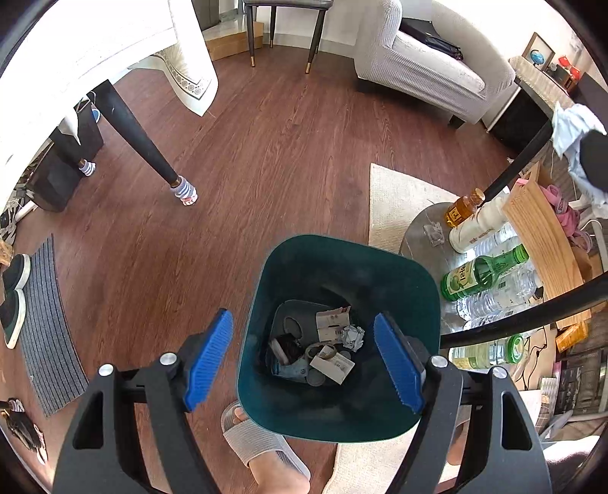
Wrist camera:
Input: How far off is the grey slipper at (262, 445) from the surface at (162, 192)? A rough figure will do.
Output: It comes to 68 centimetres.
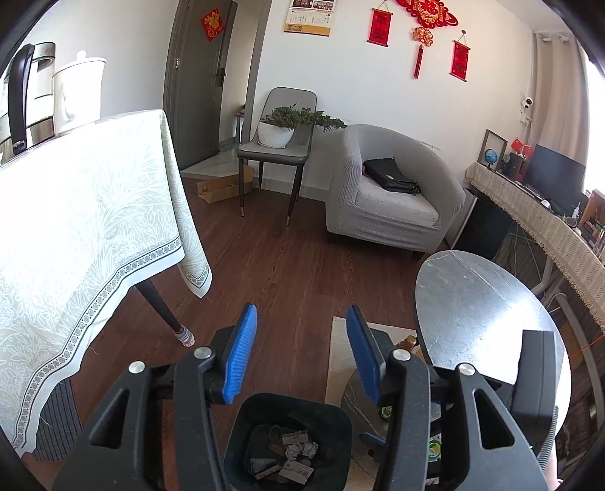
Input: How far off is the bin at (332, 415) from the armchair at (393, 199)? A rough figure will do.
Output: It comes to 100 centimetres.
